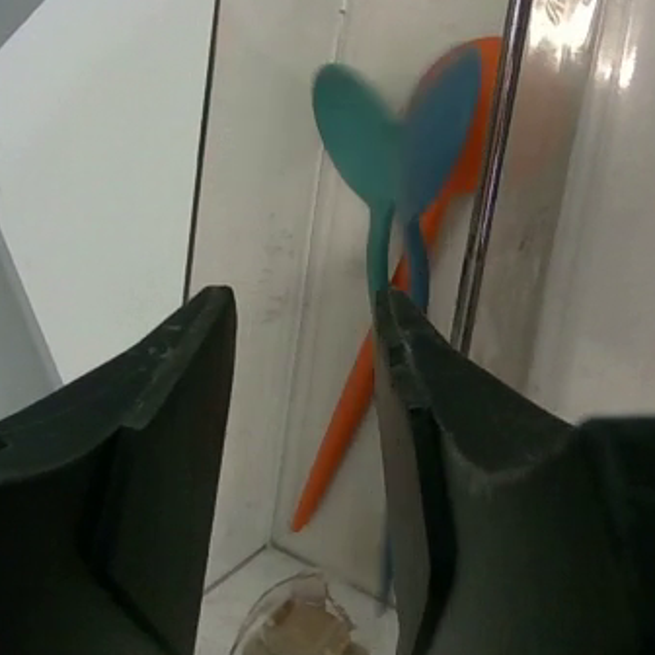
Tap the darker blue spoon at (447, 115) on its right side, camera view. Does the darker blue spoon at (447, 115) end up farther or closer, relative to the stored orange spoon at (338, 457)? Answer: closer
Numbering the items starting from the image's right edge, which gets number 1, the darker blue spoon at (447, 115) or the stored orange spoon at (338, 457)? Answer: the darker blue spoon
